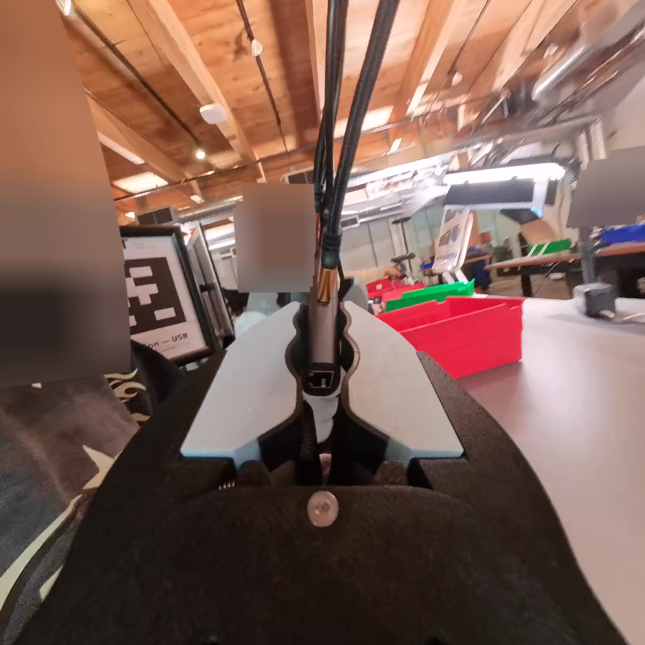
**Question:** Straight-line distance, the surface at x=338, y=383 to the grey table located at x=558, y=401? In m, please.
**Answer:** 0.351 meters.

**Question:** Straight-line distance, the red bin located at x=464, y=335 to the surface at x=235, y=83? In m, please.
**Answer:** 4.068 meters.

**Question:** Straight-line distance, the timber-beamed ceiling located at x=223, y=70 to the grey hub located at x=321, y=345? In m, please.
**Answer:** 4.053 meters.

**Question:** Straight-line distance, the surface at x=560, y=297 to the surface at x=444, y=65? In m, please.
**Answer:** 3.394 meters.

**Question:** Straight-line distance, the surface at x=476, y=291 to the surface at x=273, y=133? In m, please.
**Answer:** 4.119 meters.

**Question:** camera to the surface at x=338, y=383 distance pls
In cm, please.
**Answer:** 10.9 centimeters.

